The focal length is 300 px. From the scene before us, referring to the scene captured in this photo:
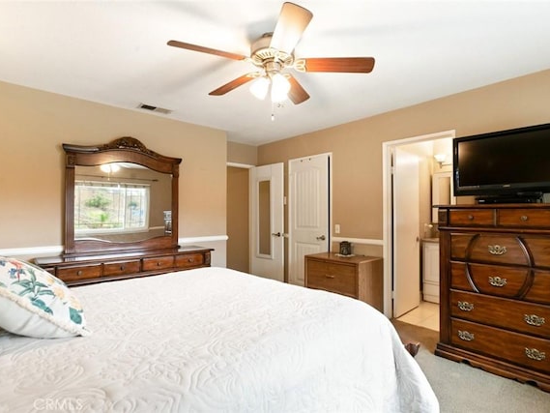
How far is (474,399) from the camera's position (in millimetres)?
2010

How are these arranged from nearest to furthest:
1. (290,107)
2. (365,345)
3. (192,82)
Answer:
(365,345)
(192,82)
(290,107)

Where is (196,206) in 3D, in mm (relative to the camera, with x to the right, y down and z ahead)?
(-1052, 0, 4106)

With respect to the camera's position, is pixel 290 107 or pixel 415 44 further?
pixel 290 107

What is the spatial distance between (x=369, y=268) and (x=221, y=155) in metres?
2.54

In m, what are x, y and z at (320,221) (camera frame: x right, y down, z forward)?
(0.65, 0.22, 4.24)

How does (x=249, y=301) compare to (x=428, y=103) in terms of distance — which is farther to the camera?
(x=428, y=103)

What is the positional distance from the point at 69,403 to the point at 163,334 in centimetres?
44

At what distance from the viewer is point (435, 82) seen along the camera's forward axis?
2.68m

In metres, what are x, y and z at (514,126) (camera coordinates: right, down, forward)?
(2.10, -0.70, 2.55)

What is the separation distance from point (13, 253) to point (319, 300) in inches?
115

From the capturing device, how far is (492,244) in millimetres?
2306

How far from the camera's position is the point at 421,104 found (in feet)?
10.5

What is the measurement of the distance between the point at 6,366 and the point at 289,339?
92cm

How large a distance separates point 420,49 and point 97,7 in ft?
6.94

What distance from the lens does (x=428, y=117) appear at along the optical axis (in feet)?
10.3

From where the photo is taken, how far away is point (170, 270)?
339 centimetres

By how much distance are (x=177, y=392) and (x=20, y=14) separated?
2.33 meters

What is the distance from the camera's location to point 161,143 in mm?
3813

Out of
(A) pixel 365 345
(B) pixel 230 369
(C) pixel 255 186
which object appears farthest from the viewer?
(C) pixel 255 186

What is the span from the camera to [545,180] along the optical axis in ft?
7.12

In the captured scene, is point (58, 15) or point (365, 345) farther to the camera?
point (58, 15)

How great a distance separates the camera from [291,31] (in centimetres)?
162
